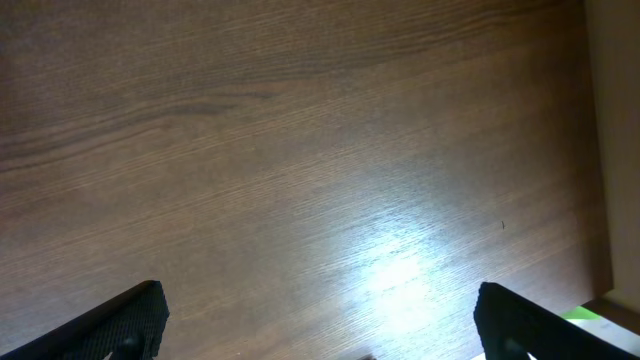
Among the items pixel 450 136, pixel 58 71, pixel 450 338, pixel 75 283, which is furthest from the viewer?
pixel 450 338

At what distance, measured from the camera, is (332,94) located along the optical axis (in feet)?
1.059

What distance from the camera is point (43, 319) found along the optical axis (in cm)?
29.1

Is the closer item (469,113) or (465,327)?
(469,113)

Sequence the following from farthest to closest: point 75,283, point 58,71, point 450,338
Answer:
point 450,338
point 75,283
point 58,71

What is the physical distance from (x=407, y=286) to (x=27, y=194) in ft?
1.258

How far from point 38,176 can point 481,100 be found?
443mm

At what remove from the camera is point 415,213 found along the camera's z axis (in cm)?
36.5

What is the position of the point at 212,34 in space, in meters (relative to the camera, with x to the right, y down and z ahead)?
(-0.094, -0.129, 0.289)

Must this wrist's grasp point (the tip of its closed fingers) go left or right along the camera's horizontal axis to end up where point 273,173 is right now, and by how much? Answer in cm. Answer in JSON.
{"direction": "left", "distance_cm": 4.3}

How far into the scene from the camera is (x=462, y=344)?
0.409 meters

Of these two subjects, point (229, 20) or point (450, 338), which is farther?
point (450, 338)

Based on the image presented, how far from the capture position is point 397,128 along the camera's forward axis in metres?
0.345

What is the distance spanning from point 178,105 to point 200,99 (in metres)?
0.020

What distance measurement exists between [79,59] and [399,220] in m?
0.338

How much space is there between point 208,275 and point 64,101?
0.198 metres

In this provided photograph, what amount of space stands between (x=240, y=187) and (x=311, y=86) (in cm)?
12.0

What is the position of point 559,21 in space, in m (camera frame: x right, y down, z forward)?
(0.285, -0.185, 0.378)

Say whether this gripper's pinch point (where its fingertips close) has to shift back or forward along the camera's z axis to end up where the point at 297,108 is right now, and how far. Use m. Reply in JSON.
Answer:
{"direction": "forward", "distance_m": 0.222}

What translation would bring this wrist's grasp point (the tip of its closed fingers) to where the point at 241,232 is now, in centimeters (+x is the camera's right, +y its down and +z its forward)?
(-7.5, 1.8, 22.6)

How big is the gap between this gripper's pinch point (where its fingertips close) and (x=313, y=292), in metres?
0.269

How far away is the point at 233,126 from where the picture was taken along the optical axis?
1.000 ft

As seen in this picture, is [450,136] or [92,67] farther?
[450,136]

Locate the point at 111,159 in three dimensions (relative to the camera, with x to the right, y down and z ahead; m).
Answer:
(-0.182, -0.017, 0.285)

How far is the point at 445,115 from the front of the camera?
14.05 inches

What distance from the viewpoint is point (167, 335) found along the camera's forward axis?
1.046ft

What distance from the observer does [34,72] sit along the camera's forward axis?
0.263m
